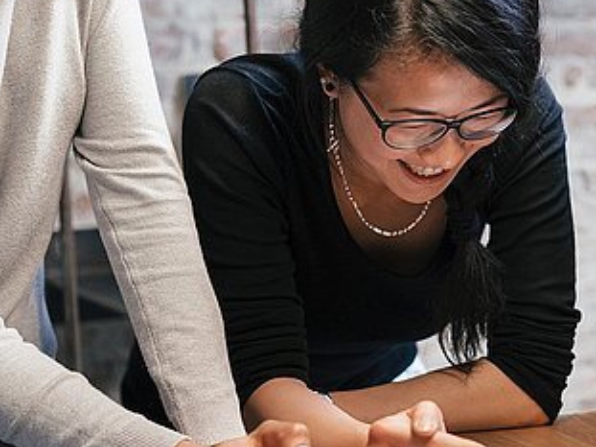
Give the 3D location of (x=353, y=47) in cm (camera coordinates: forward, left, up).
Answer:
(147, -5, 17)

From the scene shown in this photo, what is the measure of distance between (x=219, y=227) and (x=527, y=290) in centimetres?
34

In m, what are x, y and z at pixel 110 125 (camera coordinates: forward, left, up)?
(1.50, 0.18, 0.10)

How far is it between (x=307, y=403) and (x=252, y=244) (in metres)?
0.19

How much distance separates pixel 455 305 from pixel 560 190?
177 mm

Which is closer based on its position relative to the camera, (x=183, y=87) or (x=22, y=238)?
(x=22, y=238)

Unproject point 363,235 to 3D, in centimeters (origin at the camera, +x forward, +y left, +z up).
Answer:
(164, -7, -1)

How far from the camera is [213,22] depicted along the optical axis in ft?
9.23

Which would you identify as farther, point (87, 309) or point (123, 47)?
point (87, 309)

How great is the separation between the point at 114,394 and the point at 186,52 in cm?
65

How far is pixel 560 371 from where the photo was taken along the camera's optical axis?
1.60 m

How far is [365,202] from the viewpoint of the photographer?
5.34ft

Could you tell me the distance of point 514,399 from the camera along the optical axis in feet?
5.13

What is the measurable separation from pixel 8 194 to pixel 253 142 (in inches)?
10.3

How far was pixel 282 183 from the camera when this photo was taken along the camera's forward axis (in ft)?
5.20

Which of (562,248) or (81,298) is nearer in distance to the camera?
(562,248)

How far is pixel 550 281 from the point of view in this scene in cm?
160

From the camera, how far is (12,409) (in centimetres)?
125

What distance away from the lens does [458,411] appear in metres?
1.54

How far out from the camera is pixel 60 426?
1.25 meters

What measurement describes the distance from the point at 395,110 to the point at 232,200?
21 cm
